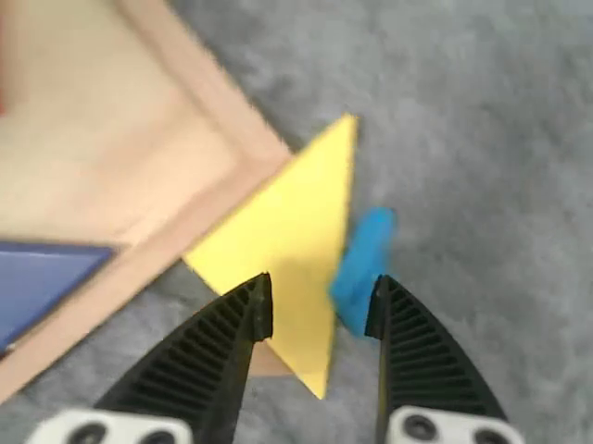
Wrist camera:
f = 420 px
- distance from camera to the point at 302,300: 5 inches.
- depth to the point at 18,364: 5 inches.
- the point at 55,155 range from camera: 5 inches.
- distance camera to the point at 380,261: 5 inches.
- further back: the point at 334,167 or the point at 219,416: The point at 334,167.
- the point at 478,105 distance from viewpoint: 6 inches.
